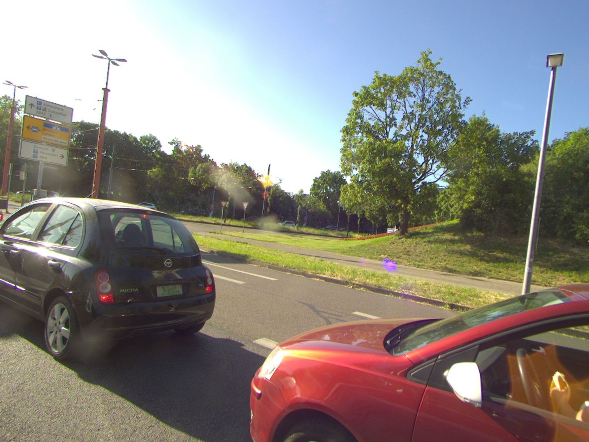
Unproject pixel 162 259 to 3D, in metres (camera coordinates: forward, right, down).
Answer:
(3.84, -1.37, 0.39)

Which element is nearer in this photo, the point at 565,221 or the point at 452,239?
the point at 565,221

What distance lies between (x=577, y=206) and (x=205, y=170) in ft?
161

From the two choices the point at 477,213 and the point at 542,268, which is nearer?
the point at 542,268

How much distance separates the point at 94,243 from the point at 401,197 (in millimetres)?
20022

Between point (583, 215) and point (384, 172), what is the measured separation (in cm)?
964

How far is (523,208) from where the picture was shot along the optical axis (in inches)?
748

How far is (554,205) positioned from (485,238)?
367 cm

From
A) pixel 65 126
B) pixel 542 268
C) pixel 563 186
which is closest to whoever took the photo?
pixel 542 268

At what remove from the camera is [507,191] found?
19.8 metres

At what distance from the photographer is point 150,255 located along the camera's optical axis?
12.5 ft

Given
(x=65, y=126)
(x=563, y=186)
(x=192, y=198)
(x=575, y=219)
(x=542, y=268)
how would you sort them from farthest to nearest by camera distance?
(x=192, y=198) → (x=65, y=126) → (x=563, y=186) → (x=575, y=219) → (x=542, y=268)

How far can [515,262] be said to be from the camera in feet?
53.8

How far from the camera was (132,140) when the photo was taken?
242ft

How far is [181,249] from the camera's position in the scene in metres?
4.27

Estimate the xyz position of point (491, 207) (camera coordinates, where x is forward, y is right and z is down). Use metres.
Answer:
(20.15, 11.23, -0.74)

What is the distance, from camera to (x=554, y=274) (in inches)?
581

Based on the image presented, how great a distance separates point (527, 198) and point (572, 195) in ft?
6.56

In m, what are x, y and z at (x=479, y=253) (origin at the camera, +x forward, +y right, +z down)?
(18.04, 9.45, 1.59)

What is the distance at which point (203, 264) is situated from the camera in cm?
461

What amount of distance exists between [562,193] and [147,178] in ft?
217

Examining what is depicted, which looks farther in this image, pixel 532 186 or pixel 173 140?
pixel 173 140

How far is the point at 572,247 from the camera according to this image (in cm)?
1676
